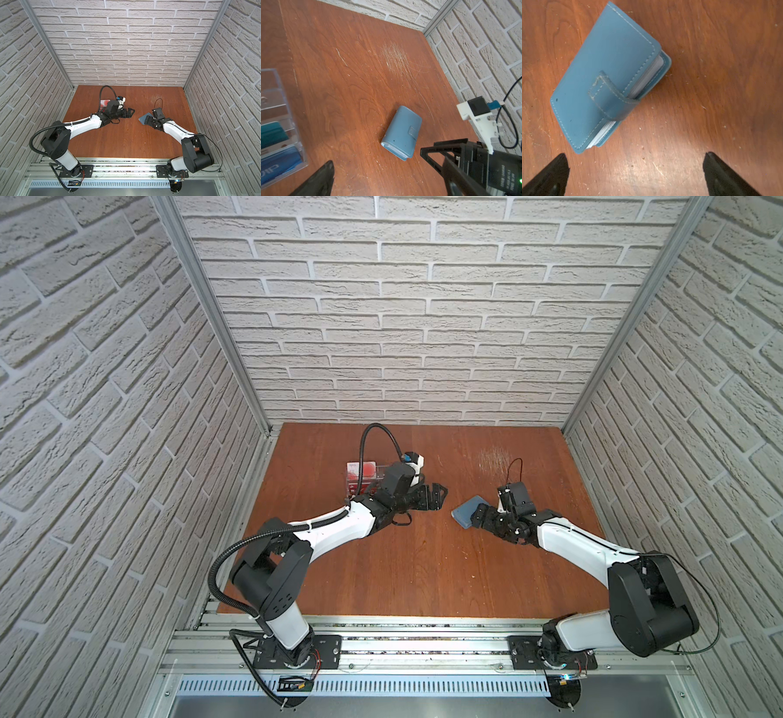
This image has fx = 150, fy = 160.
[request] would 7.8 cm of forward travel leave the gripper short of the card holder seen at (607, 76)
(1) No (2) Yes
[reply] 1
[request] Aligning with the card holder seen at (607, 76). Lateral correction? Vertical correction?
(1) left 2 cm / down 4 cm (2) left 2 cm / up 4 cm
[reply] 2
